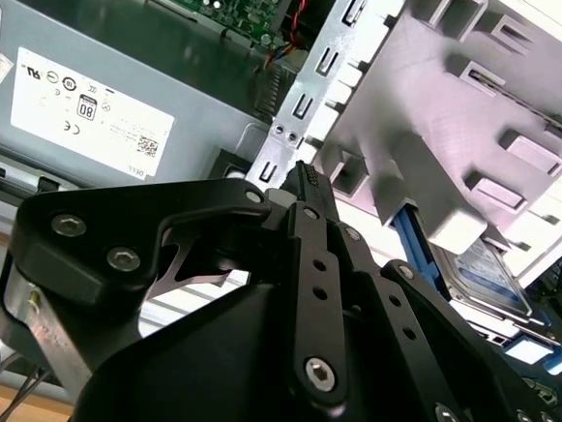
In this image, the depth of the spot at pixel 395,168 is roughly 37 cm.
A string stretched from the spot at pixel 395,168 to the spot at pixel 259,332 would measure 32 cm.
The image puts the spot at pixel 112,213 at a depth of 8 cm.
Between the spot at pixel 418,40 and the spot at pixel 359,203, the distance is 16 cm.
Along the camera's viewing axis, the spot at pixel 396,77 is 33 cm out.
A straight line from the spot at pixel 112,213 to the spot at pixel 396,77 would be 30 cm long.
